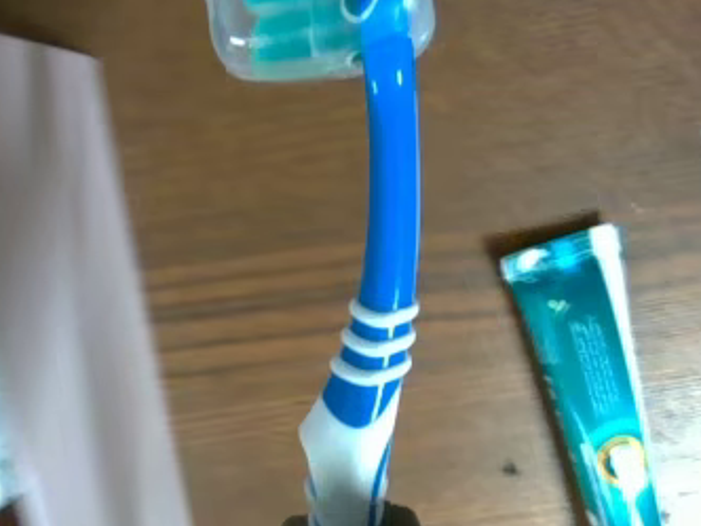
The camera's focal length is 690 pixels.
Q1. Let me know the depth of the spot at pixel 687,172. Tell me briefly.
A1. 8.1 inches from the camera.

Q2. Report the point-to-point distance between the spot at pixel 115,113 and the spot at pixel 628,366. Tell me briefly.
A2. 6.7 inches or so.

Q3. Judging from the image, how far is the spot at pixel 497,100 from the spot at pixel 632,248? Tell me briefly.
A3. ~2.4 inches

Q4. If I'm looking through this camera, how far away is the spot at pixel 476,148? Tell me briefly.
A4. Looks like 8.1 inches.

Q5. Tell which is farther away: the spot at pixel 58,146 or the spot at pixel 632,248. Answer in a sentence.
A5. The spot at pixel 632,248 is deeper.

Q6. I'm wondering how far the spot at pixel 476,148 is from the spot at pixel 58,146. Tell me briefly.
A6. About 4.5 inches.

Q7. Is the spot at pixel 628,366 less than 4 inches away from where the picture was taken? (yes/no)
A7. No

